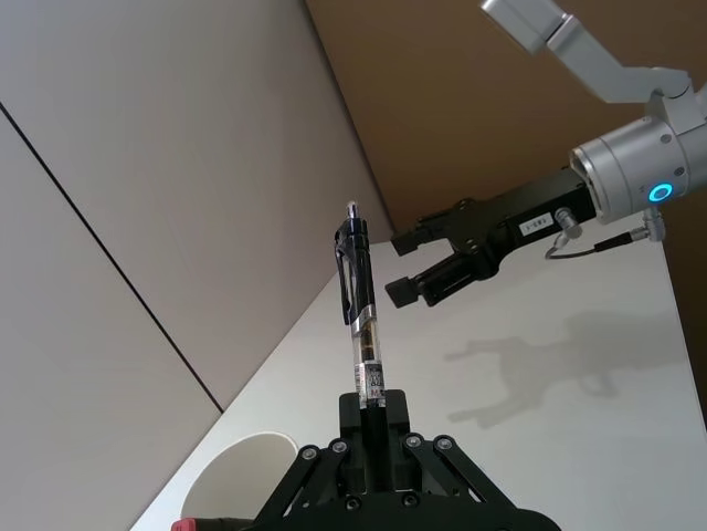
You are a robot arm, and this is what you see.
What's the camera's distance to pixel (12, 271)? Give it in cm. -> 39.0 cm
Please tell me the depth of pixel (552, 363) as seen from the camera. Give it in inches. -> 16.3 in
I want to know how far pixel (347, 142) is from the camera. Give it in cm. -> 88.1 cm
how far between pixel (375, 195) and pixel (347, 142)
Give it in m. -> 0.133 m
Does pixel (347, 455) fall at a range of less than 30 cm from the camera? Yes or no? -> yes
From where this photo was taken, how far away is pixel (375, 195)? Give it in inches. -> 37.4 in
